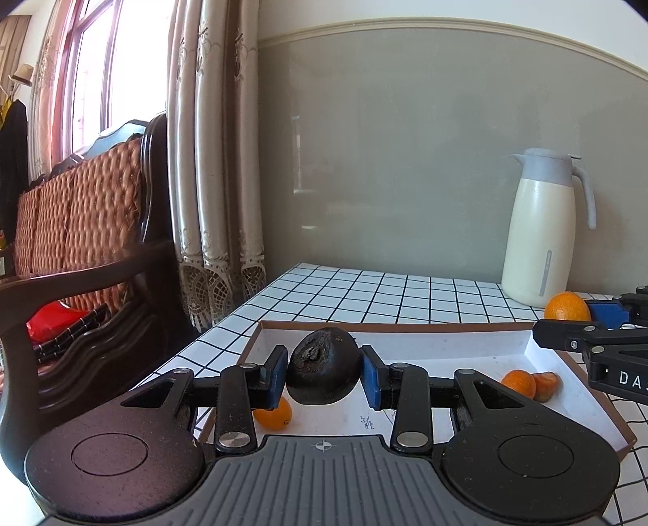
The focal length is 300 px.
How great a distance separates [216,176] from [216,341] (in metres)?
0.360

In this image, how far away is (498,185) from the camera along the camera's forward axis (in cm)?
51.4

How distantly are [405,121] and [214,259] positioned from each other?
1.604ft

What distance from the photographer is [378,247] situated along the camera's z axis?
25.15 inches

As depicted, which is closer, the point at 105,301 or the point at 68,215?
the point at 105,301

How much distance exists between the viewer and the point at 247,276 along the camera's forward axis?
666mm

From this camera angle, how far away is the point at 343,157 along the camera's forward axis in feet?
1.985

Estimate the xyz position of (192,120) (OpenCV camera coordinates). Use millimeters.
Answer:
(-274, -331, 525)

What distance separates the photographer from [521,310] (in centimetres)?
43.2

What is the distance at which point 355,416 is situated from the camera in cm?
24.9

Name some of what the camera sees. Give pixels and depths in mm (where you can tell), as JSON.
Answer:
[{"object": "small orange", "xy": [274, 413]}, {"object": "white tray", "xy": [446, 344], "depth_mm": 317}, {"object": "dark wrinkled fruit", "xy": [323, 365], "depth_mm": 128}, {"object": "wooden armchair", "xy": [89, 227], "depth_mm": 703}]

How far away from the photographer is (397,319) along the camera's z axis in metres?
0.429

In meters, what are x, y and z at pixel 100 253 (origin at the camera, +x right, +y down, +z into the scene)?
(-0.621, -0.072, 0.671)

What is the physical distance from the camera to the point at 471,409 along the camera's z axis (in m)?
0.070

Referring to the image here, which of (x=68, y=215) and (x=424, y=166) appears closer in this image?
(x=424, y=166)

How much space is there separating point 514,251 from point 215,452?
1.773ft

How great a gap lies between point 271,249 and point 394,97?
17.70 inches
